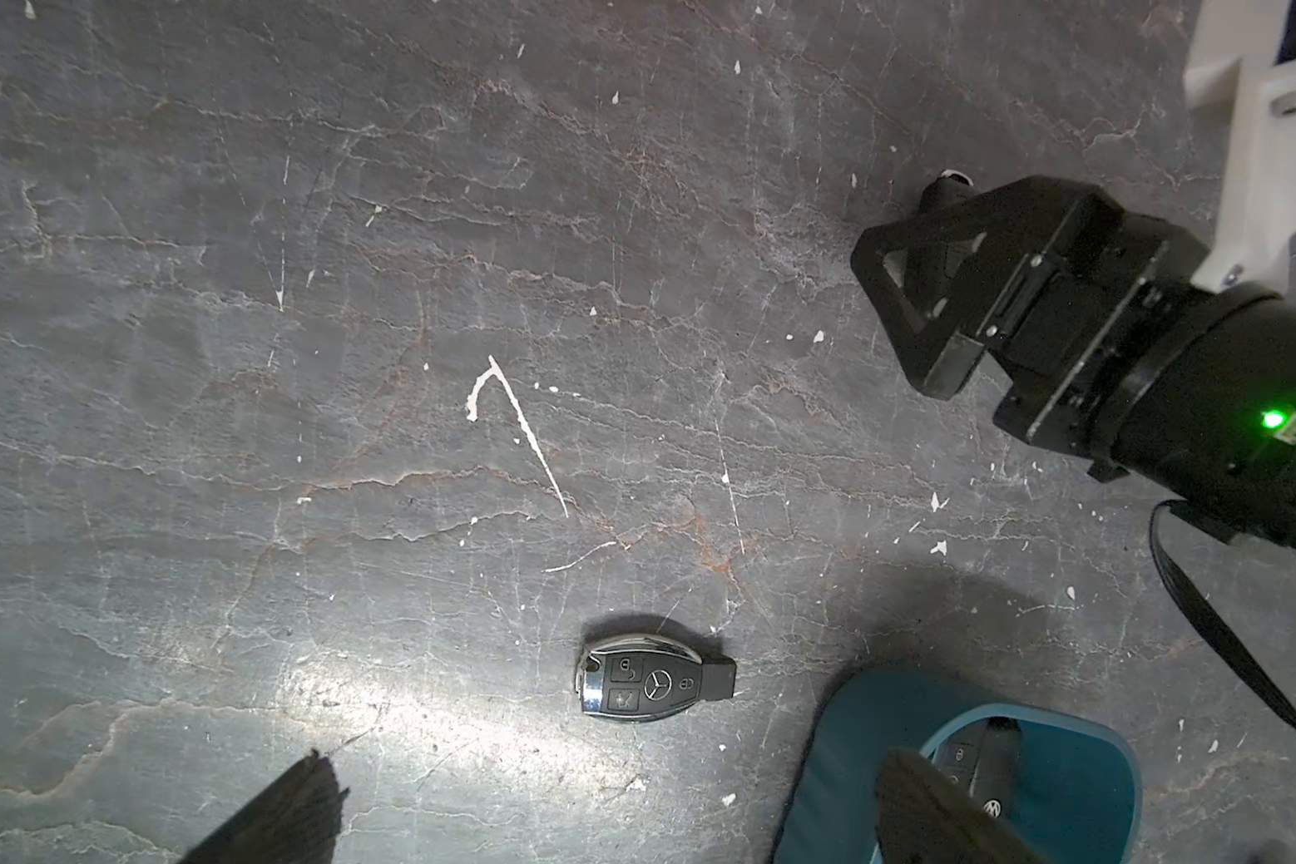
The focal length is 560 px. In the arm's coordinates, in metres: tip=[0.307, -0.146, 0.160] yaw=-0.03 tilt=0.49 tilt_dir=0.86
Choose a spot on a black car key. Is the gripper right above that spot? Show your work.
Black car key: pixel (644, 677)
Where the gripper would land: (494, 575)
Gap right in the image ~ 0.062 m
Gap up in the image ~ -0.043 m
Image right, in the arm's axes = (cos(yaw), sin(yaw)) = (cos(-0.03), sin(-0.03)) = (1.000, -0.030)
Image up, in the arm's axes = (-sin(yaw), cos(yaw)) = (0.030, 1.000)
Move = gap right * image right + gap up * image up = 0.062 * (1.000, -0.030) + (-0.043) * (0.030, 1.000) = (0.061, -0.045) m
Target = tip + move = (0.307, -0.146) + (0.061, -0.045) = (0.368, -0.191) m
Distance to move = sqrt(0.061**2 + (-0.045)**2) = 0.076 m
Lined up (within 0.02 m)? 0.076 >= 0.02, so no
